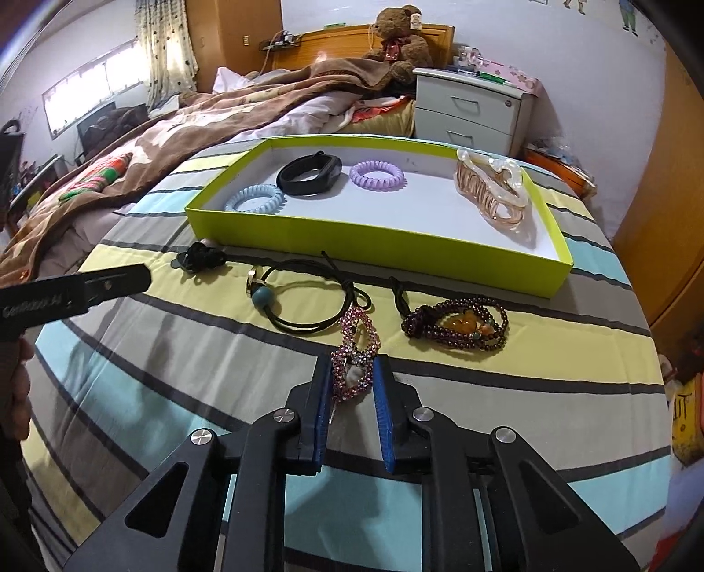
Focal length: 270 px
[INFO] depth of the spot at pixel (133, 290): 13cm.
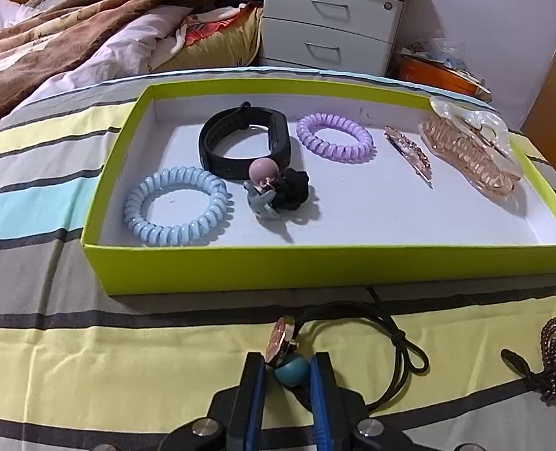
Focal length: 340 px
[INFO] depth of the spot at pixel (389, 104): 24cm.
